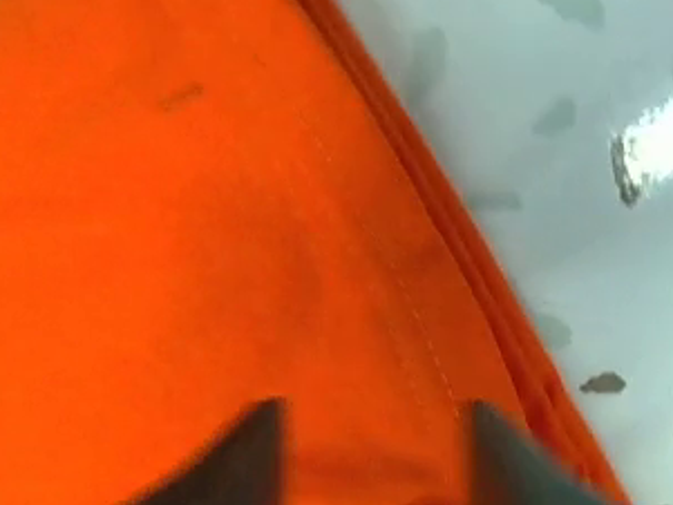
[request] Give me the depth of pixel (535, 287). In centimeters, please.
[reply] 17.1 centimeters
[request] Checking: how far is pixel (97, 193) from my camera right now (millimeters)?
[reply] 177 millimeters
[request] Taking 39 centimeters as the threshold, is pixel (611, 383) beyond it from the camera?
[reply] no
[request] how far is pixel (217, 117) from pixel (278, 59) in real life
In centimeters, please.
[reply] 1.6 centimeters
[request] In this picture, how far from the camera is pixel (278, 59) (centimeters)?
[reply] 16.0 centimeters
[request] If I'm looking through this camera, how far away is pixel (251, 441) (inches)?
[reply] 4.7 inches
